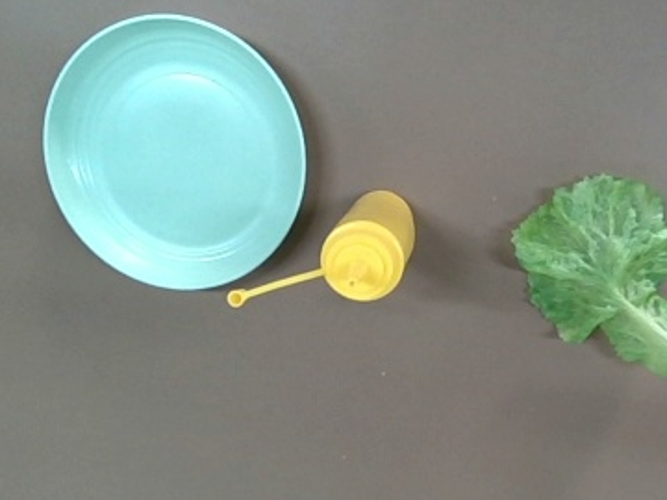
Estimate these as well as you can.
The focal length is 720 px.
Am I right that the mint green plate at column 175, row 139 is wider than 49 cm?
no
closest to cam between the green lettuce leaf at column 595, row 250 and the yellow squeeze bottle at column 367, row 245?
the yellow squeeze bottle
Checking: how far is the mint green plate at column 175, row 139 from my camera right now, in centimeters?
about 53.8 cm
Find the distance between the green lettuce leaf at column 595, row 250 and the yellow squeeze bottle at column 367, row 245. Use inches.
about 7.7 in
